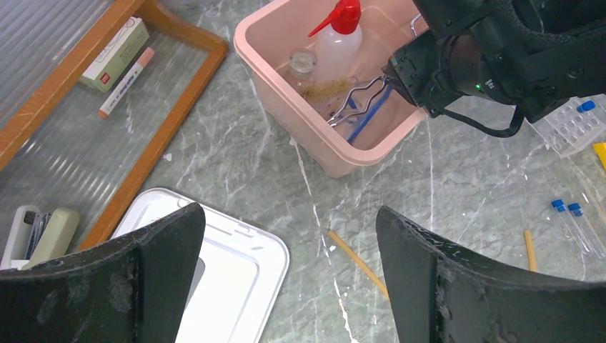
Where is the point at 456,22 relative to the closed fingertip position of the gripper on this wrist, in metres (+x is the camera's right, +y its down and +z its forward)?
(0.106, -0.115, 0.049)

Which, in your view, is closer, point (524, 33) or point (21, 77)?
point (524, 33)

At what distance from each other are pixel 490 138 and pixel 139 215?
53.1 centimetres

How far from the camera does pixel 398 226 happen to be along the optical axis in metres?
0.115

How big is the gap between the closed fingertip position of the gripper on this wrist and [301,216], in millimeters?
276

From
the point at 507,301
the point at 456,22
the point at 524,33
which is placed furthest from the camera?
the point at 456,22

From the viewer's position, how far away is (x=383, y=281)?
40.5 centimetres

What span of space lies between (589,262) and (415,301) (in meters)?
0.521

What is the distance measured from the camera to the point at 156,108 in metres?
0.448

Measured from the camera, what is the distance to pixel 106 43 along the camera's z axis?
30.5 centimetres

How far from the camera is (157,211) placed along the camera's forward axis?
393mm

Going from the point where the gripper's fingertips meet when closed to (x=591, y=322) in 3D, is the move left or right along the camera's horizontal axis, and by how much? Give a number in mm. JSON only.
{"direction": "right", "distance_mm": 46}

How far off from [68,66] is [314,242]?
0.330m

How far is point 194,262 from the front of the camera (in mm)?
135

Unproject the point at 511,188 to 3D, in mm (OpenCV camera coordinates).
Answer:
(320, 23, 468)

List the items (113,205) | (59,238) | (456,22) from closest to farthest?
1. (456,22)
2. (59,238)
3. (113,205)

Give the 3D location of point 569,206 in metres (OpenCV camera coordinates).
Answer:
(0.407, 0.050, 0.464)

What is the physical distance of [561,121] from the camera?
48.0 centimetres

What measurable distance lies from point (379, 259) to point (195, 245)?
0.328m

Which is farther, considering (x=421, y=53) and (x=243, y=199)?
(x=243, y=199)

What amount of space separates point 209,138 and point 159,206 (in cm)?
11.6

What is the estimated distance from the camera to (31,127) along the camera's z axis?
0.269 metres

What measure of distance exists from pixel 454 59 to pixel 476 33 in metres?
0.043

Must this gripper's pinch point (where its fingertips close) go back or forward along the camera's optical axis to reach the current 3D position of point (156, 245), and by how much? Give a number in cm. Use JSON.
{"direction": "back", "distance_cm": 5.1}

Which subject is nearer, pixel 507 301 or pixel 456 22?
pixel 507 301

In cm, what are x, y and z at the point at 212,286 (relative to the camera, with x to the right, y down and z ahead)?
(-10.8, 13.7, 37.0)

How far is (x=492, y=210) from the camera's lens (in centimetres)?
45.3
